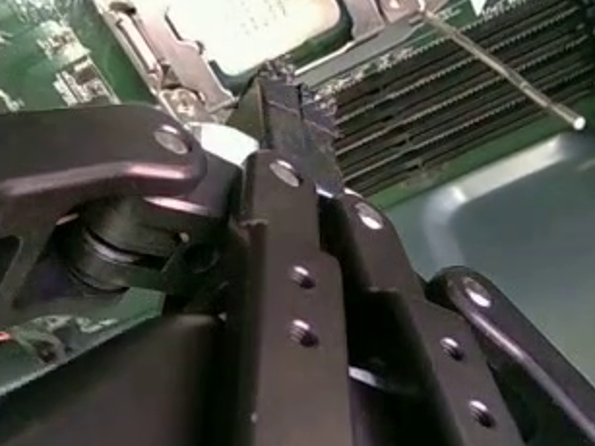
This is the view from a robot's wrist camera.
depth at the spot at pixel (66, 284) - 104 millimeters.
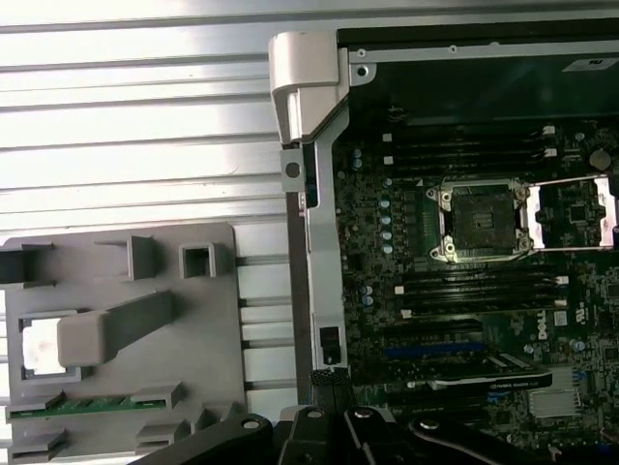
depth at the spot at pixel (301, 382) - 352 millimeters.
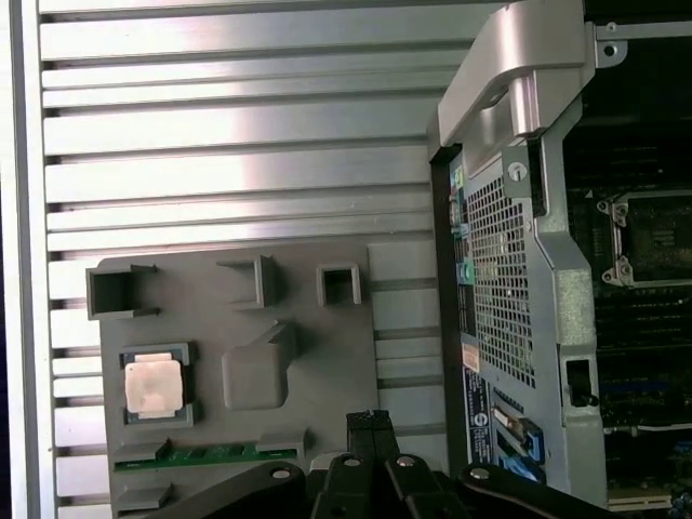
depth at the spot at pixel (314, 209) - 353 millimeters.
